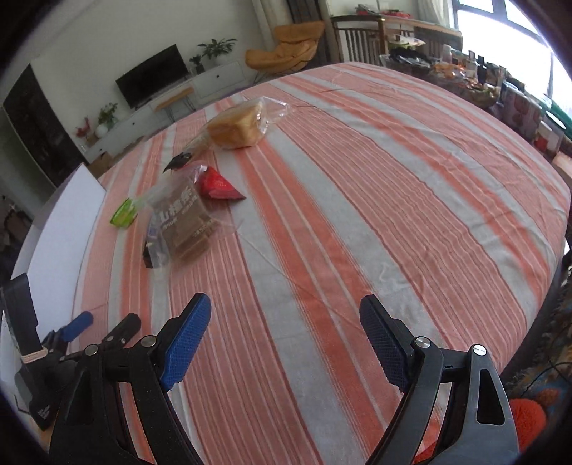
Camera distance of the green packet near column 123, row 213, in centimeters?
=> 28.0 cm
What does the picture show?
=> A black gripper reaches over a table with a striped cloth, where a few clear-wrapped and small coloured packages lie, with a room of furniture and clutter behind.
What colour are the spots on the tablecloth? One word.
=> Stripes
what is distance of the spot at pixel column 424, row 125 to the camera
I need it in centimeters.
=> 24.2 cm
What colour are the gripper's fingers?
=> The gripper's fingers are black.
